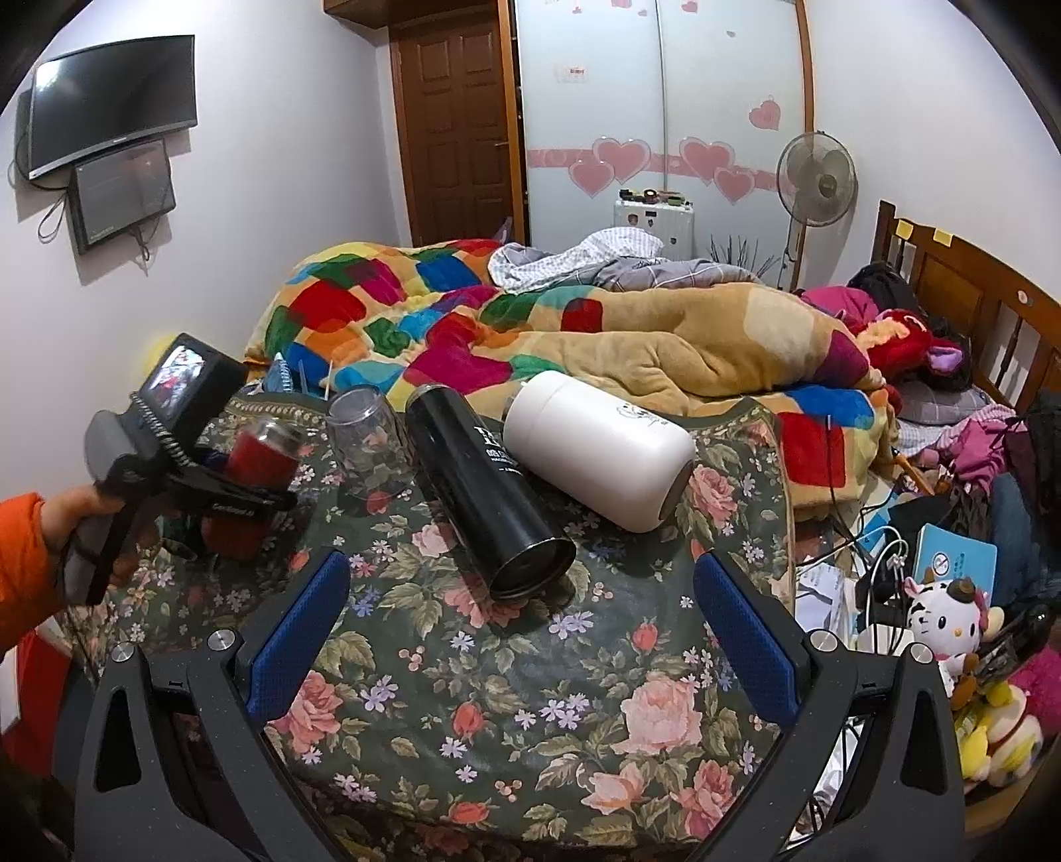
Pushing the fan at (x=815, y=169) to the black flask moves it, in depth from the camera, closer
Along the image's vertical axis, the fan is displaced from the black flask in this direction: up.
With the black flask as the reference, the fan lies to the right in the picture.
